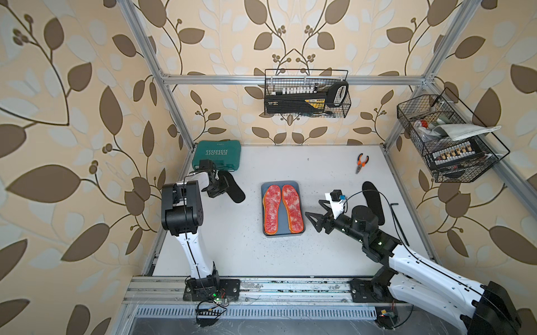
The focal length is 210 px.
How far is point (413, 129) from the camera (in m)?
0.765
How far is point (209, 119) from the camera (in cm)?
112.2
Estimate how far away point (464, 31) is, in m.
0.766
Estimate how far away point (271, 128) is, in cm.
116.5
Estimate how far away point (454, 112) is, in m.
0.760
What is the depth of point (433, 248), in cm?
90.1
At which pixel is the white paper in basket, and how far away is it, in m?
(455, 131), 0.653 m
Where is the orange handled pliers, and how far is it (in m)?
(360, 164), 1.128 m
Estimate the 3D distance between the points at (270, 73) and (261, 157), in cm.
47.1
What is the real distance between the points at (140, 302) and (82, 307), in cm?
16.9
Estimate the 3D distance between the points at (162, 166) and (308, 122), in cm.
77.7
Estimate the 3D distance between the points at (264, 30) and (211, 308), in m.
1.046
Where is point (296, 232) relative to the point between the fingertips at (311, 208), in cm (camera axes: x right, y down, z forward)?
-4.8, 12.7, 11.7
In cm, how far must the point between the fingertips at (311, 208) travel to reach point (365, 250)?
22.3
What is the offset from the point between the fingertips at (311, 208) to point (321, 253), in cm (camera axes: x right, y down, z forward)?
5.4, 20.0, 8.4
